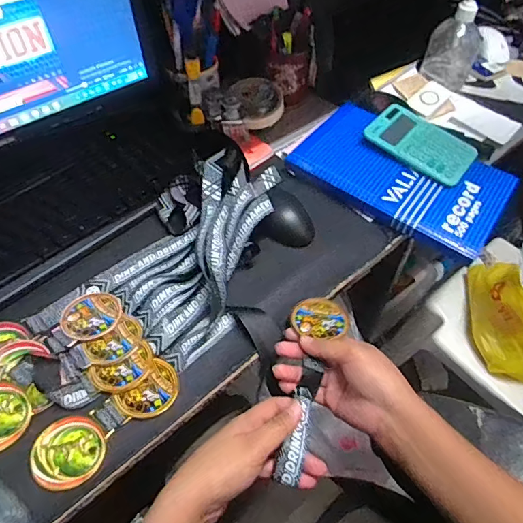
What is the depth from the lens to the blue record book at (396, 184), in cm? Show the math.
Edge pixels: (303, 139), (498, 223)
Real span across the line of sight ~ 30.1 cm
Span in the image = sqrt((498 - 303)**2 + (223 - 139)**2) = 212 px
Focal length ~ 450 px
Depth = focal length * real span / span in the image = 450 * 30.1 / 212 = 63.9 cm
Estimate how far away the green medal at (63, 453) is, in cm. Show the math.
Edge pixels: (29, 454), (106, 453)
Real span across the line of sight ~ 7.0 cm
Span in the image = sqrt((106 - 29)**2 + (454 - 453)**2) = 77 px
Depth = focal length * real span / span in the image = 450 * 7.0 / 77 = 40.9 cm
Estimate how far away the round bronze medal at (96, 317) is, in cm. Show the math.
Edge pixels: (61, 314), (124, 314)
Real span across the line of sight ~ 6.9 cm
Span in the image = 124 - 61 = 63 px
Depth = focal length * real span / span in the image = 450 * 6.9 / 63 = 49.3 cm
